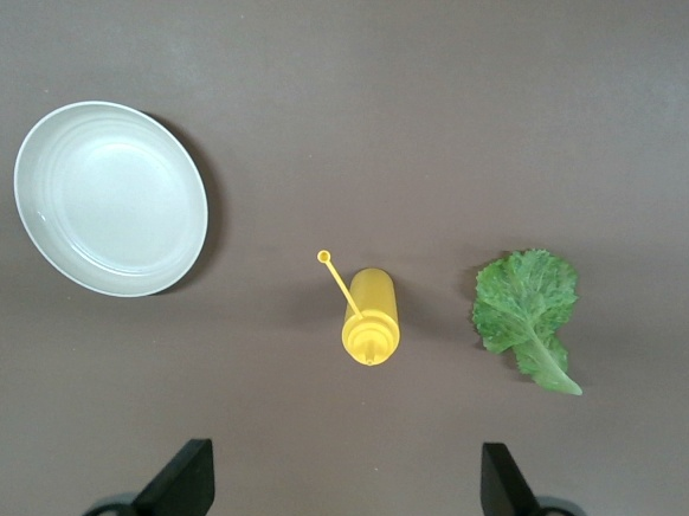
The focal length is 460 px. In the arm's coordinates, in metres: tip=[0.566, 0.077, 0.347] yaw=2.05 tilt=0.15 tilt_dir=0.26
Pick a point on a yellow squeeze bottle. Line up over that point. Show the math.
Yellow squeeze bottle: at (372, 328)
Going straight down, the gripper lands at: (379, 256)
Offset right in the image ≈ -0.002 m
Offset up in the image ≈ -0.028 m
Image right, in the arm's axes = (cos(yaw), sin(yaw)) = (cos(2.05), sin(2.05)) = (-0.461, 0.887)
Image up, in the arm's axes = (-sin(yaw), cos(yaw)) = (-0.887, -0.461)
Move = offset right × image right + offset up × image up = -0.002 × (-0.461, 0.887) + (-0.028) × (-0.887, -0.461) = (0.026, 0.011) m
Target = tip + move = (0.566, 0.077) + (0.026, 0.011) = (0.592, 0.088) m
Distance to move = √(0.026² + 0.011²) = 0.028 m
Lined up already (within 0.02 m)? 0.028 ≥ 0.02, so no
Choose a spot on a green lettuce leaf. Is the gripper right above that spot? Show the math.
Green lettuce leaf: at (527, 296)
Going straight down, the gripper lands at: (379, 256)
Offset right in the image ≈ 0.159 m
Offset up in the image ≈ -0.040 m
Image right, in the arm's axes = (cos(yaw), sin(yaw)) = (cos(2.05), sin(2.05)) = (-0.461, 0.887)
Image up, in the arm's axes = (-sin(yaw), cos(yaw)) = (-0.887, -0.461)
Move = offset right × image right + offset up × image up = 0.159 × (-0.461, 0.887) + (-0.040) × (-0.887, -0.461) = (-0.038, 0.159) m
Target = tip + move = (0.566, 0.077) + (-0.038, 0.159) = (0.528, 0.236) m
Distance to move = √((-0.038)² + 0.159²) = 0.163 m
Lined up (within 0.02 m)? 0.163 ≥ 0.02, so no
